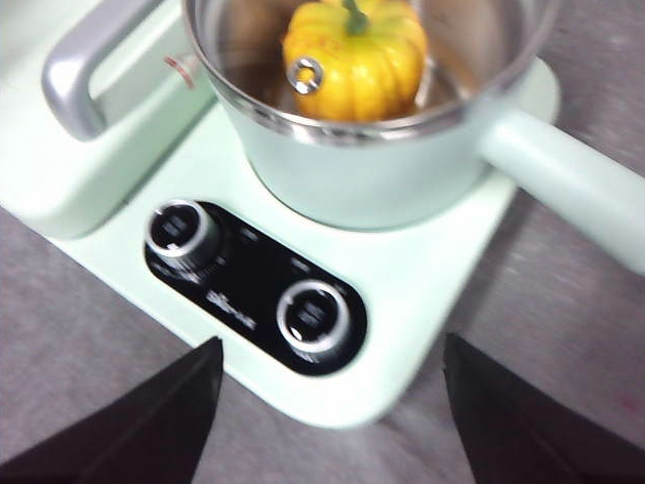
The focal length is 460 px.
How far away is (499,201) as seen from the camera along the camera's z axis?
249 millimetres

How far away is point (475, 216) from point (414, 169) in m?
0.069

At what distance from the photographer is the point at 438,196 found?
0.227m

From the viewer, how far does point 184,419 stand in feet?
0.320

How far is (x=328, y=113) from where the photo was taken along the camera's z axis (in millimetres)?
235

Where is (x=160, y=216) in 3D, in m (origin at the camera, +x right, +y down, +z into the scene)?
(-0.084, -0.013, 0.243)

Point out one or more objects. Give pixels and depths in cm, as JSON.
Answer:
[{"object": "pumpkin", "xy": [356, 57], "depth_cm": 22.5}]

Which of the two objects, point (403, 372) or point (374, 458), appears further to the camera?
point (374, 458)

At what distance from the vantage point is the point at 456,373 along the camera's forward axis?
0.352ft

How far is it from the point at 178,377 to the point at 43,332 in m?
0.263

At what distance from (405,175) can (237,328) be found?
11.3 centimetres

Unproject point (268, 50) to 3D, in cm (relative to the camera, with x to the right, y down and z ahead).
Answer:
(-3.1, -10.9, 26.4)

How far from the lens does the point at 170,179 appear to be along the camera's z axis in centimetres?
27.7

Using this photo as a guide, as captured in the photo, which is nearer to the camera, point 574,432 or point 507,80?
point 574,432

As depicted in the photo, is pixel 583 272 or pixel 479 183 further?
pixel 583 272

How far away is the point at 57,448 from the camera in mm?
74

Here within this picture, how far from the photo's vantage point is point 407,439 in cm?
25.8

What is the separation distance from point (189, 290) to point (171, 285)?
0.010 m
